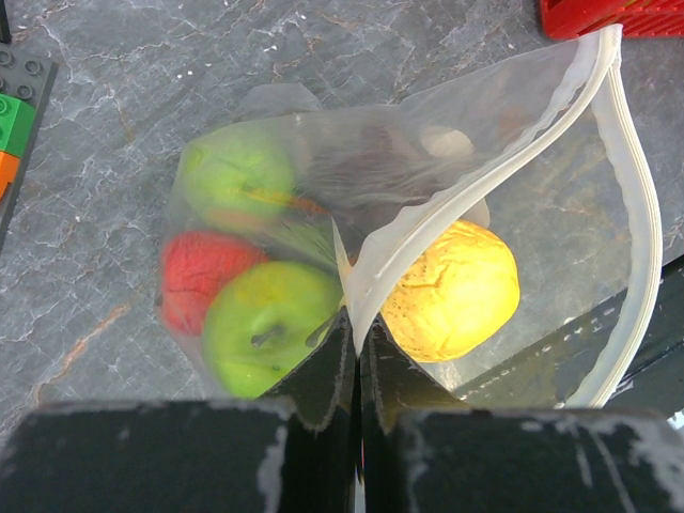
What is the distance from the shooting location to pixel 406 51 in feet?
1.131

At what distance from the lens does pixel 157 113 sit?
1.029 ft

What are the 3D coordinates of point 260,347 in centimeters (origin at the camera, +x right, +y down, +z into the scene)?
(-3.8, 4.3, 21.7)

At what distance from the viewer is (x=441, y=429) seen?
3.2 cm

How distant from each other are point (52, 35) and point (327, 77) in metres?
0.178

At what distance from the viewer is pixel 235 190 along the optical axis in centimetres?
26.5

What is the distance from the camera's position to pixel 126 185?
0.311 metres

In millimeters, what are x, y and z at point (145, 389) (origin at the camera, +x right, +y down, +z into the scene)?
(-130, 89, 313)

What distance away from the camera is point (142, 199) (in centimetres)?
31.3

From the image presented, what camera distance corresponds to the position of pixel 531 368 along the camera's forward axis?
14.36 inches

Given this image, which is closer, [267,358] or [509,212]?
[267,358]

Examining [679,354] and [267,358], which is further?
[679,354]

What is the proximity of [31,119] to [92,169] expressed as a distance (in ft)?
0.139

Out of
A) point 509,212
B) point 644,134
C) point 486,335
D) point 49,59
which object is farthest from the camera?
point 644,134

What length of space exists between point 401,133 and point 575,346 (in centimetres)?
22.5

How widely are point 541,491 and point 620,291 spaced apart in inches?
16.40

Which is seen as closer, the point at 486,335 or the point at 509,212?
the point at 486,335

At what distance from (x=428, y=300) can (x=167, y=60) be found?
0.246m

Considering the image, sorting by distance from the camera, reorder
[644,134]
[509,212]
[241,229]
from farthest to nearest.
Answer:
1. [644,134]
2. [509,212]
3. [241,229]

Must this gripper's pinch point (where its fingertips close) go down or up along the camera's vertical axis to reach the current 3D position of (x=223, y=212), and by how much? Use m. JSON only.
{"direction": "up", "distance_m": 0.044}

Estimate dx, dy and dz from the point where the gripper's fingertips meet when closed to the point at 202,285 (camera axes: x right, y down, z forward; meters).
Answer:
(-0.080, -0.003, 0.101)

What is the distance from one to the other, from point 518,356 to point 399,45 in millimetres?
259

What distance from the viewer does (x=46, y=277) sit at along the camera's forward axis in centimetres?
30.2

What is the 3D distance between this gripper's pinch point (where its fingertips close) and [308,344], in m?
0.075

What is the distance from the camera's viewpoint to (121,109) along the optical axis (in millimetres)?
310

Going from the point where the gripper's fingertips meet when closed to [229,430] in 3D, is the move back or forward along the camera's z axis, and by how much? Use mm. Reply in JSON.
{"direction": "back", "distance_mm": 116}

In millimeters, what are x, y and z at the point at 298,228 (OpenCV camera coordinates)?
(-24, -16, 263)
